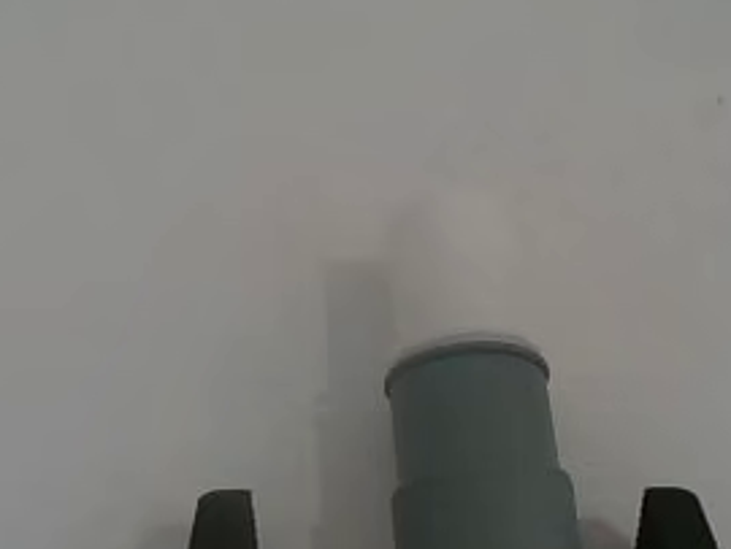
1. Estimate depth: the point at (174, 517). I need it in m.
0.159
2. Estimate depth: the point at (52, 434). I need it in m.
0.164
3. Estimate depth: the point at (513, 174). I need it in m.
0.194
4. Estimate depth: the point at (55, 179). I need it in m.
0.185
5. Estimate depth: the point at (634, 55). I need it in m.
0.211
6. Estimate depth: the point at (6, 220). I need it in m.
0.180
